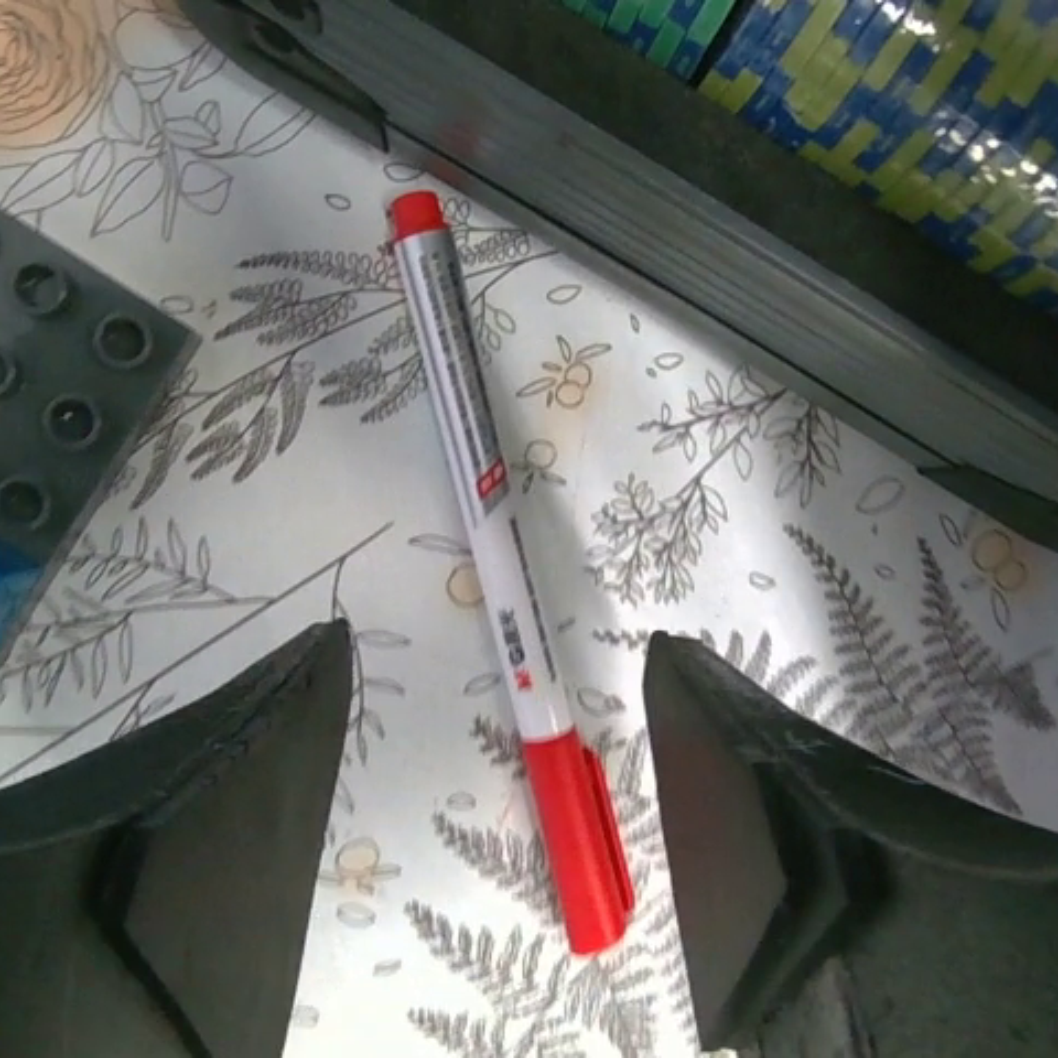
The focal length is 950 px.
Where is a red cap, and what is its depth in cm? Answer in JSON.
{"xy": [574, 810], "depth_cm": 17.3}
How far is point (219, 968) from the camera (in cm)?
9.1
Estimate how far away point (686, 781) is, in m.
0.12
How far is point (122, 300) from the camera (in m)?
0.16
